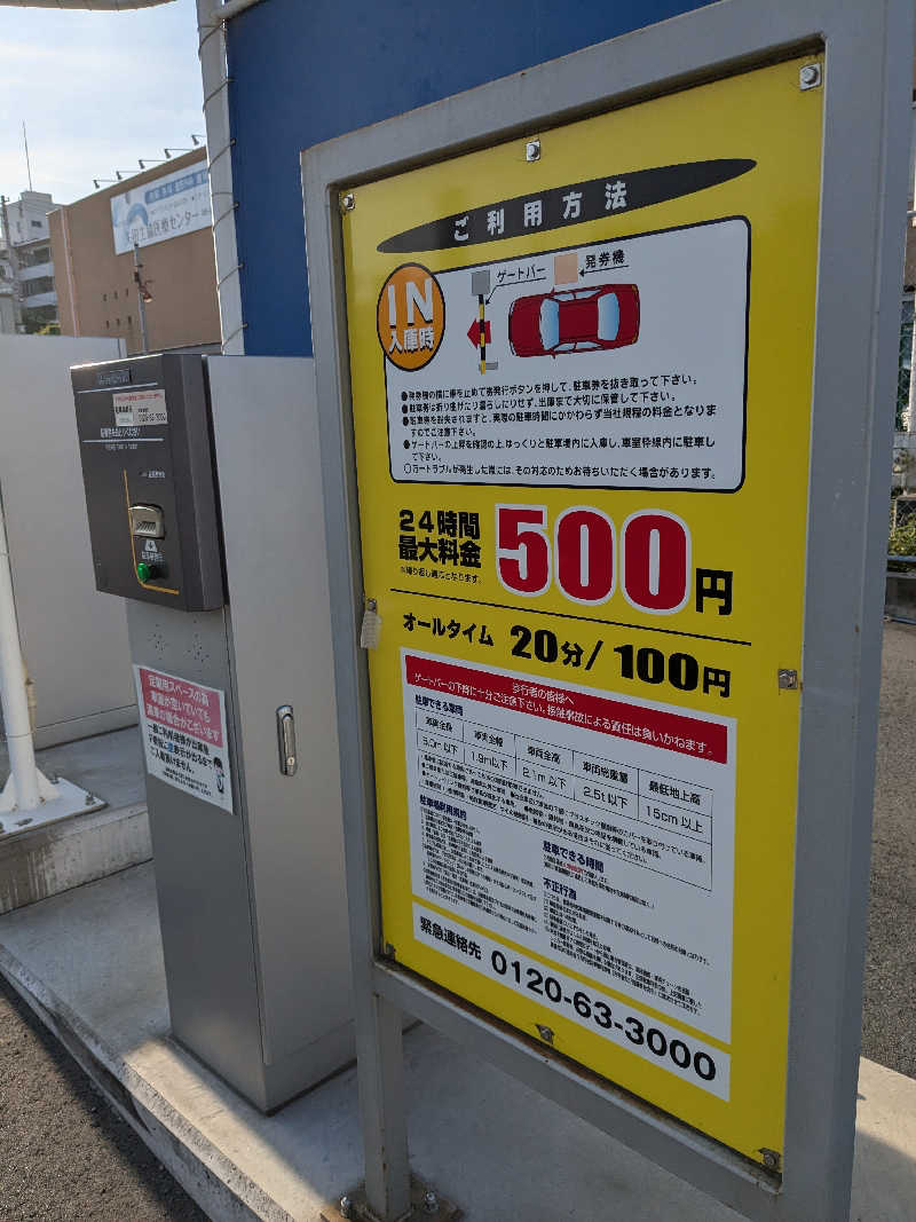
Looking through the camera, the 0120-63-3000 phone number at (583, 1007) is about 6 feet away.
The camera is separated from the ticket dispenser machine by 8 feet.
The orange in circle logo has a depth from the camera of 6 feet.
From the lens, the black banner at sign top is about 5 feet away.
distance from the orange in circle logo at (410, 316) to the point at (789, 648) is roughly 2 feet
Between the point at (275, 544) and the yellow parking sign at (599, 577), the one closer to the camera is the yellow parking sign at (599, 577).
